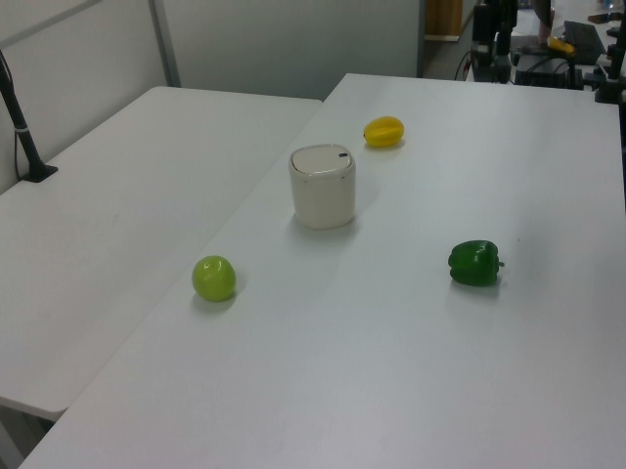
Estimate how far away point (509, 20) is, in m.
1.039
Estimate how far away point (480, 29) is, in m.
1.010
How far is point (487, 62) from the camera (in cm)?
102.2
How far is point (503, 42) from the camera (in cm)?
107.8
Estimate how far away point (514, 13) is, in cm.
106.2
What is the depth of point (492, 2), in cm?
98.1
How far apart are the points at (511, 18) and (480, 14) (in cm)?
9.7
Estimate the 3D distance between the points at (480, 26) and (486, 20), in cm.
1.4
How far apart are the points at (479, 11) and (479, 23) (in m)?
0.020
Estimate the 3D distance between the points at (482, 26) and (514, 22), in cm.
13.1
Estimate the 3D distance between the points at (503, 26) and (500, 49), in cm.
3.9
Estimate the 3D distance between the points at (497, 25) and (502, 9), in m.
0.029
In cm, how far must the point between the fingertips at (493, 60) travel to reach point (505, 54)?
4.0
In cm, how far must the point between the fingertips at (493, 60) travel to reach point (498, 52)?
4.1
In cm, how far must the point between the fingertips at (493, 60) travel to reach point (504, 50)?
4.1
